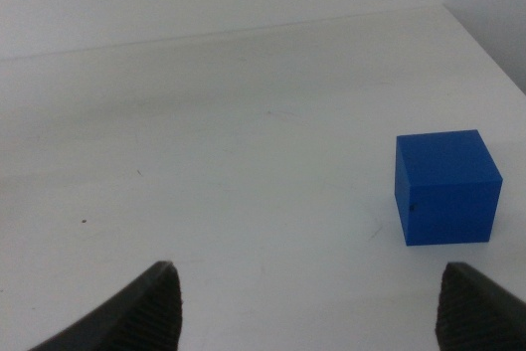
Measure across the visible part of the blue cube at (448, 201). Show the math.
Physical size ≈ 7.0 cm
Endpoints: (445, 132), (451, 242)
Size in pixels = √((451 − 445)² + (242 − 132)²) = 110 px
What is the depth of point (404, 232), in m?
0.29
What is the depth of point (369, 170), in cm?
35.0
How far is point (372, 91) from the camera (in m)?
0.44
